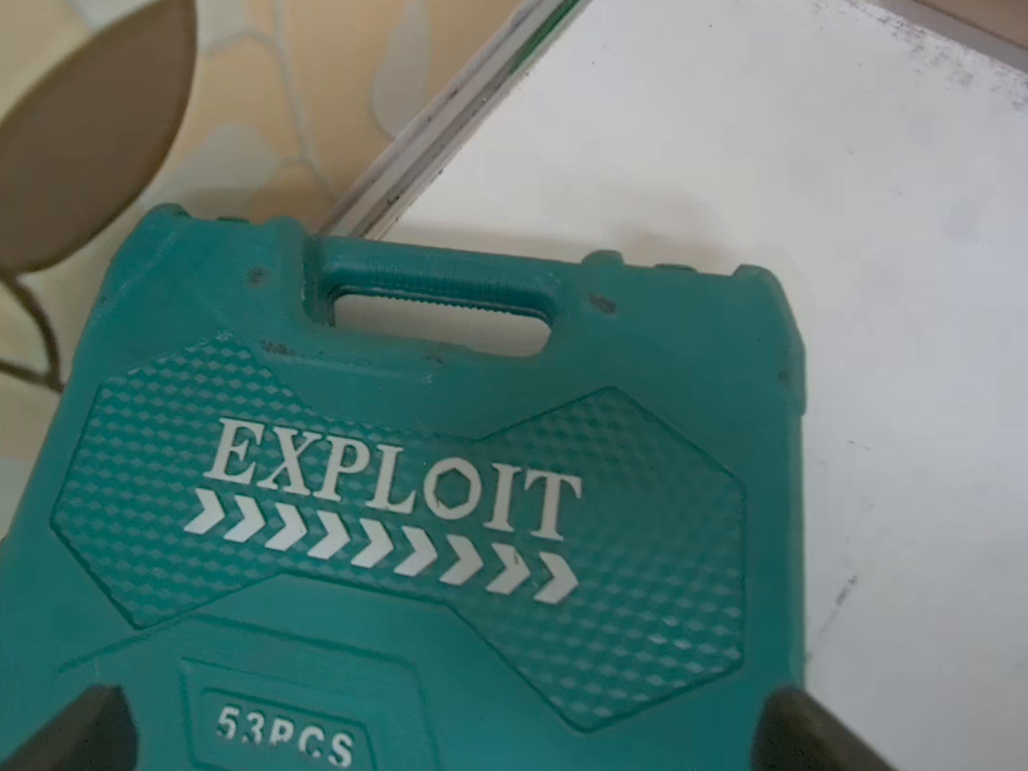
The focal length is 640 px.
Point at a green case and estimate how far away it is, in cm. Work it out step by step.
Position in the image: (425, 577)
Opposite edges: (5, 538), (801, 621)
Apparent size = √((801 − 5)² + (621 − 538)²) = 800 px
Actual size ≈ 23.4 cm
Depth = focal length × actual size ÷ apparent size = 640 × 23.4 ÷ 800 = 18.7 cm
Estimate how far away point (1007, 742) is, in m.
0.202
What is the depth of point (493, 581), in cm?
18.1
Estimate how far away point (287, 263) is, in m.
0.225
